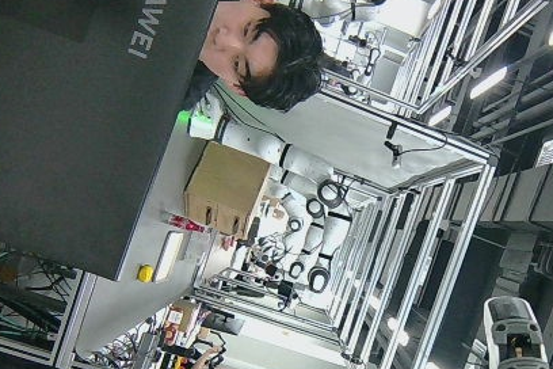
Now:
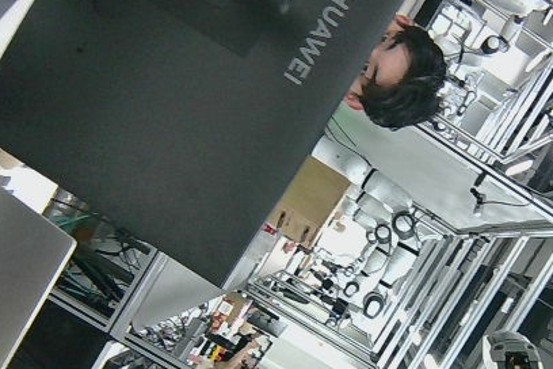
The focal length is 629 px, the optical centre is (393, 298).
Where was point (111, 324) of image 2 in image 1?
[54, 357]
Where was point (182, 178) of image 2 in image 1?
[48, 178]
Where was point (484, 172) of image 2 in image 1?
[394, 123]
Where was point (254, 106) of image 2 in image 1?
[104, 89]
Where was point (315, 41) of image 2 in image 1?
[151, 10]
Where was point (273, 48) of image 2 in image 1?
[109, 26]
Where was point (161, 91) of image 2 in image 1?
[5, 94]
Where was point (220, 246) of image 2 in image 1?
[104, 239]
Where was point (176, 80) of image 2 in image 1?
[18, 79]
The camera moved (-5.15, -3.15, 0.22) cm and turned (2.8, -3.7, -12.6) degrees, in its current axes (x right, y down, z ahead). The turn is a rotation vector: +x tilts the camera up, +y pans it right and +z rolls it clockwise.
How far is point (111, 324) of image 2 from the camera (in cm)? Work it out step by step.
Match in image 1: (54, 357)
Lens distortion: small
With the camera's turn undone = (54, 357) rotated by (-2.8, 3.7, 12.6) degrees = (96, 317)
Parallax in x = 96 - 111 = -15 px
Pixels from centre = 96 - 393 = -297 px
Depth = (focal length * move right - pixels from centre * move ahead) / parallax = (629 * (-5.15) - (-297) * 0.22) / (-15) = (-3239.35 - (-65.34)) / (-15) = -3174.01 / (-15) = 211.6 cm
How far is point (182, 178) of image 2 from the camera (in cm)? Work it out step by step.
Match in image 1: (48, 178)
Lens distortion: small
With the camera's turn undone = (48, 178) rotated by (-2.8, 3.7, 12.6) degrees = (131, 148)
Parallax in x = 131 - 182 = -51 px
Pixels from centre = 131 - 393 = -262 px
Depth = (focal length * move right - pixels from centre * move ahead) / parallax = (629 * (-5.15) - (-262) * 0.22) / (-51) = (-3239.35 - (-57.64)) / (-51) = -3181.71 / (-51) = 62.4 cm
